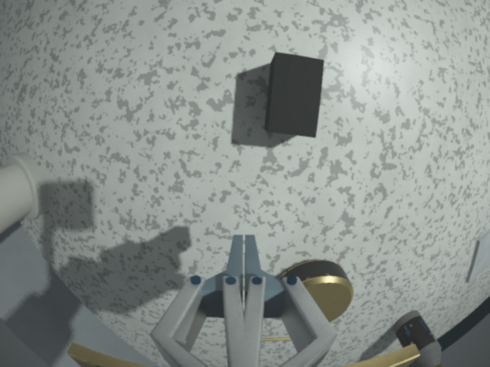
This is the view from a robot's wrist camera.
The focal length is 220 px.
fingertip centering move for the block @ 294,95 (centimeters; count left and up as positive): -3, 9
Cam-frame fingertip up/down to face the can @ 325,286: down
hand-cam up/down offset from the tool axis to the point at 319,56 (centimeters; count up as positive): 13
Fingers up or down in cam image for the tile @ 480,257: down
